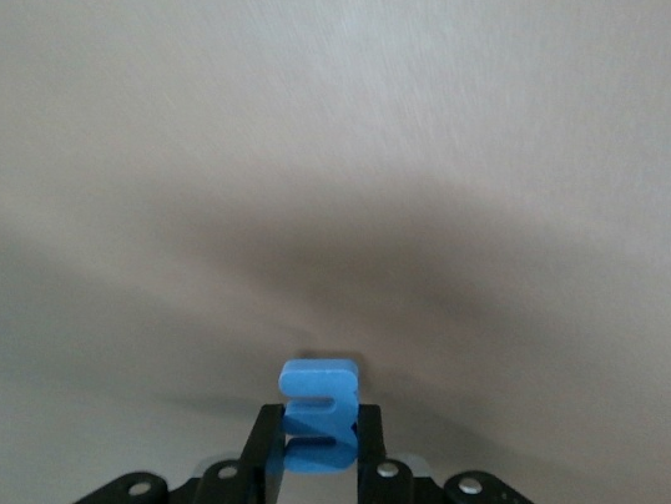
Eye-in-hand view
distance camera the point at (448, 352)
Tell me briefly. Its depth is about 167 mm.
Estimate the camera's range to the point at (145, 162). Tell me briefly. The depth is 161 mm.
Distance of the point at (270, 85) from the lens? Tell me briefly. Roughly 152 mm.
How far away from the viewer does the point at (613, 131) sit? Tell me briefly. I'd say 146 mm.
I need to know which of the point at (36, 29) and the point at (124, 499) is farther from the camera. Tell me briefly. The point at (36, 29).
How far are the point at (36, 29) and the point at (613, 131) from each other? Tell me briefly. Just about 183 mm.
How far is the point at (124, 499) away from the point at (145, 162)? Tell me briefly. Estimated: 101 mm.
